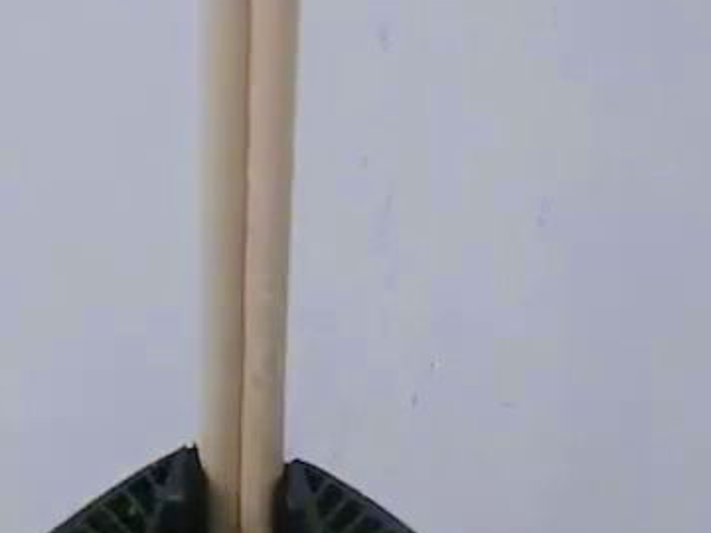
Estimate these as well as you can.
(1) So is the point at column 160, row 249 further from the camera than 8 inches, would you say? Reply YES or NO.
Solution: YES
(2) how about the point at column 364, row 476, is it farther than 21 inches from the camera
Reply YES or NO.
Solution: NO
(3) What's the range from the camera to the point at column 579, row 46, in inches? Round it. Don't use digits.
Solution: Ten inches
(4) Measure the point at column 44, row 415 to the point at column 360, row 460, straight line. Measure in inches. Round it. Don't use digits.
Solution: Five inches
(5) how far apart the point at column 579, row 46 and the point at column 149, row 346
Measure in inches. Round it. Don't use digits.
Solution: Seven inches
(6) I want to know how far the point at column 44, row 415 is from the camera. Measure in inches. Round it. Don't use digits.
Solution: Thirteen inches
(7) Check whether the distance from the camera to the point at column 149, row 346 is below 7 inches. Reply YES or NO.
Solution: NO
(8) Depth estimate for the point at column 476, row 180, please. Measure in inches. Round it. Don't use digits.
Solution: Ten inches
